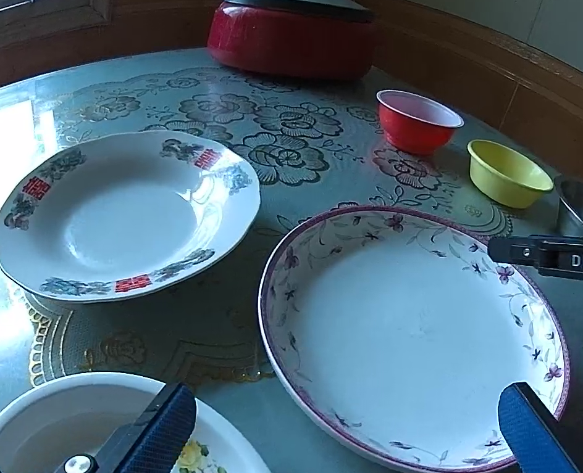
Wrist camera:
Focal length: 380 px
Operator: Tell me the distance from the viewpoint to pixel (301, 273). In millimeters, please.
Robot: about 242 millimeters
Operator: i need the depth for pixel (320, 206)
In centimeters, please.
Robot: about 32.9 centimeters
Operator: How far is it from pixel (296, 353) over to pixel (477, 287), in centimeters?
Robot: about 15.4 centimeters
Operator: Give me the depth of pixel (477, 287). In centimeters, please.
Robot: about 25.9 centimeters
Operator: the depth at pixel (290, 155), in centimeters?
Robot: about 39.6 centimeters
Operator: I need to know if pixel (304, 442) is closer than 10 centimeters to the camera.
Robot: no
